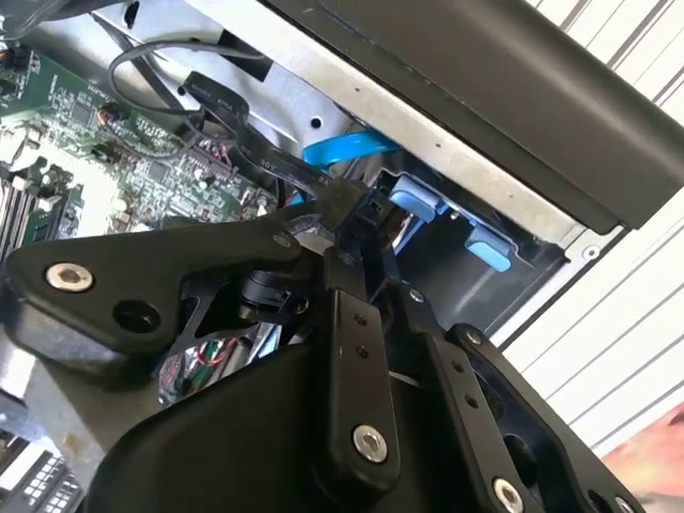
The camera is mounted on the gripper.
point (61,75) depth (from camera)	273 mm
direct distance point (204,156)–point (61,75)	104 mm
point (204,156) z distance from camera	286 mm
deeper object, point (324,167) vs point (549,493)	point (324,167)
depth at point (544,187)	127 mm
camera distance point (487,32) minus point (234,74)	-78 mm
